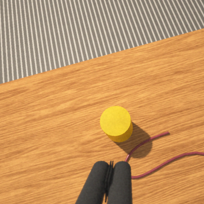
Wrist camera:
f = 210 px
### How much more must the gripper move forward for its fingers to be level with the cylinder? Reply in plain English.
In the pointing direction, the distance still to close between the jaws and the cylinder is 242 millimetres.

